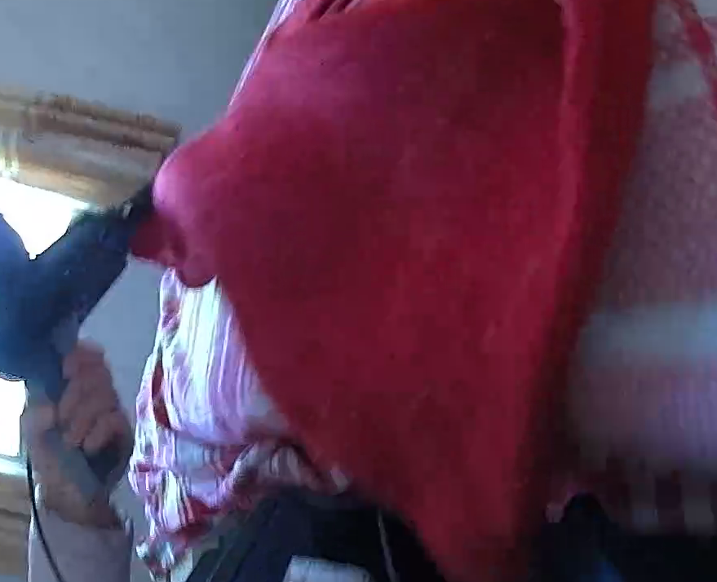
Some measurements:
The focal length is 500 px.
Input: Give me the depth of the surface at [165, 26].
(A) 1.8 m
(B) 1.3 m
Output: (A) 1.8 m
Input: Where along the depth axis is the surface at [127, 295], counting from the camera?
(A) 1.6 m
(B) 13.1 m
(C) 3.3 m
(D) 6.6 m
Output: (A) 1.6 m
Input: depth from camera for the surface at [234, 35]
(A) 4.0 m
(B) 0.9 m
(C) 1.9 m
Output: (C) 1.9 m
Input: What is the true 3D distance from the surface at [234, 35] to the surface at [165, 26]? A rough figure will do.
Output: 0.3 m
